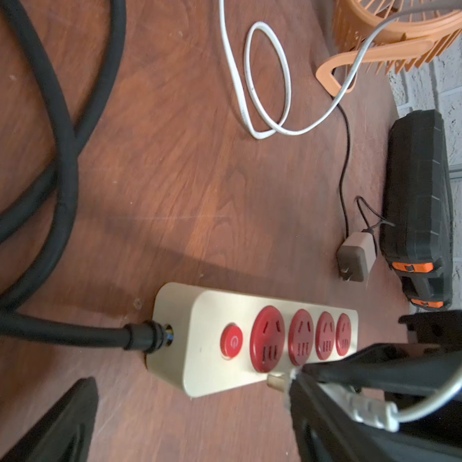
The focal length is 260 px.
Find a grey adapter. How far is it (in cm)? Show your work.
Location: (356, 260)
Edge pixels: (356, 232), (356, 281)
Apparent span = 281 - 232 = 49 px
Physical span: about 5.4 cm
Depth = focal length * physical span / apparent span = 260 * 5.4 / 49 = 28.7 cm
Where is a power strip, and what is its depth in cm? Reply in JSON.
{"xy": [203, 316], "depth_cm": 11.5}
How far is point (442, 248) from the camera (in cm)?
42.9
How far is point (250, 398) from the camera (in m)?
0.186
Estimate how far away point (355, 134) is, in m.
0.352
